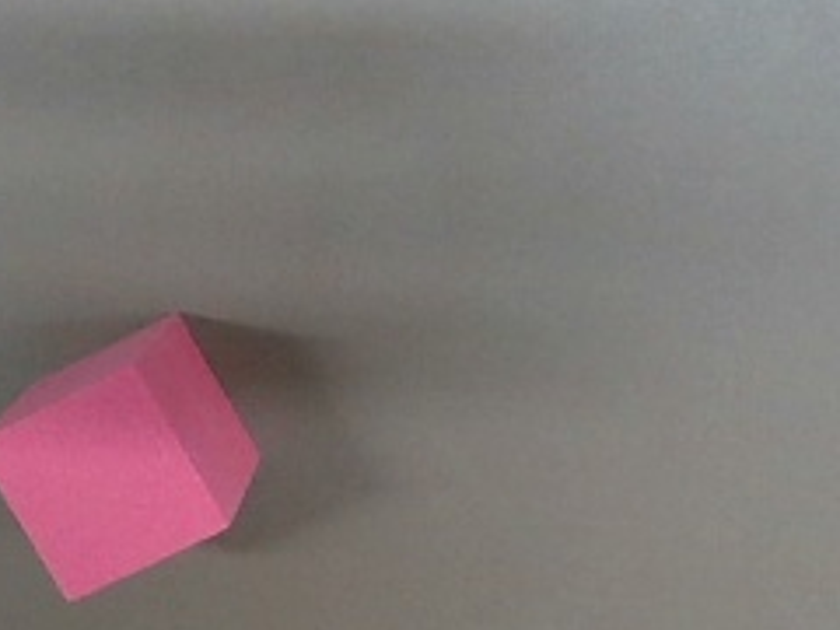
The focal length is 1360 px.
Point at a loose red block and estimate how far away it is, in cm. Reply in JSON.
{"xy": [120, 449], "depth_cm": 41.4}
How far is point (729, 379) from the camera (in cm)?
45.6
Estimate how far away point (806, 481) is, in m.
0.46
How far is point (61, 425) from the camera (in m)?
0.41
